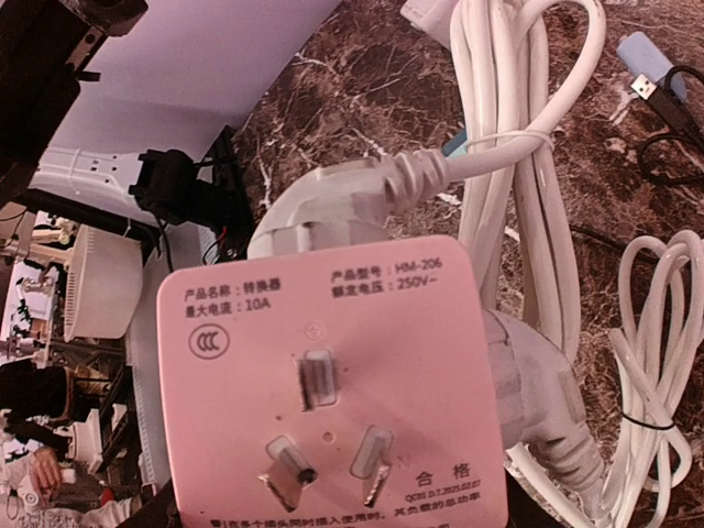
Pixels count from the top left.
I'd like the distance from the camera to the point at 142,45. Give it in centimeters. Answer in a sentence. The camera is separated from the point at 142,45 by 48 cm.
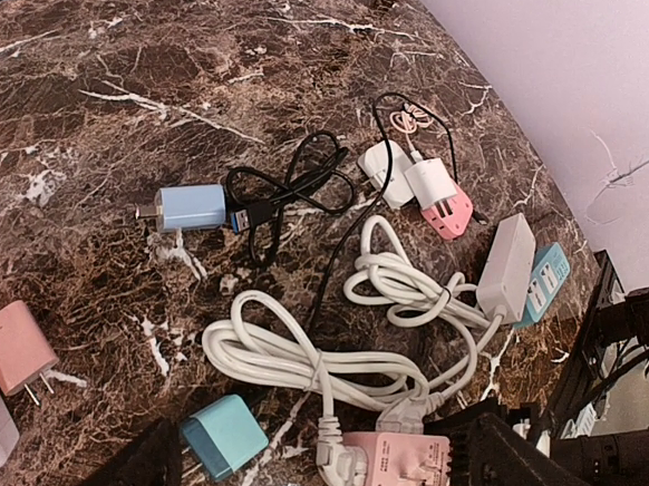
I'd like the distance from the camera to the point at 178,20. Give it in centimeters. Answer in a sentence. The camera is separated from the point at 178,20 by 33 cm.
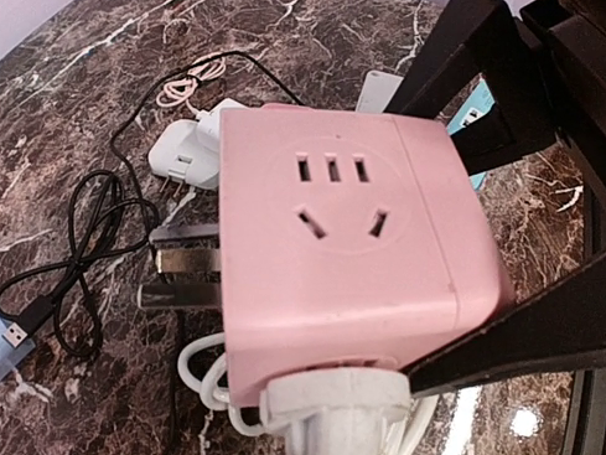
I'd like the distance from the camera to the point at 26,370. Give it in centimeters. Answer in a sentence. The camera is separated from the point at 26,370 by 24 cm.
